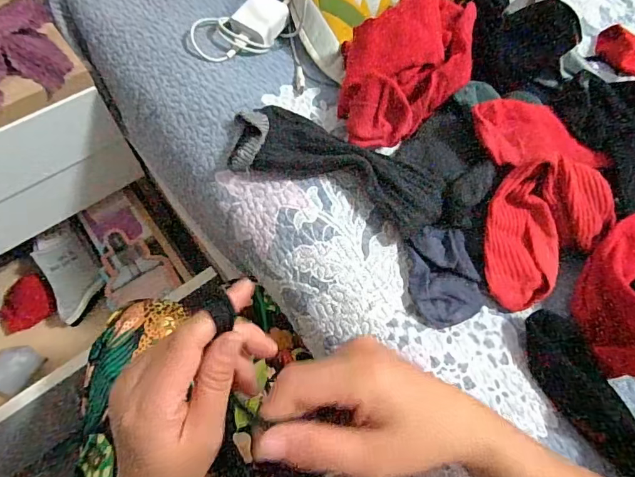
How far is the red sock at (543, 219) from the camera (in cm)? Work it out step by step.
Opposite edges: (509, 98), (525, 310)
Actual size ≈ 18.7 cm
Apparent size = √((525 - 509)² + (310 - 98)²) = 213 px
Focal length ≈ 430 px
Distance from the camera = focal length · actual size / apparent size = 430 · 18.7 / 213 = 37.8 cm
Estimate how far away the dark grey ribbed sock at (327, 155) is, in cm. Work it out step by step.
Opposite edges: (239, 134), (442, 210)
Actual size ≈ 19.7 cm
Apparent size = √((442 - 239)² + (210 - 134)²) = 217 px
Distance from the camera = focal length · actual size / apparent size = 430 · 19.7 / 217 = 39.0 cm
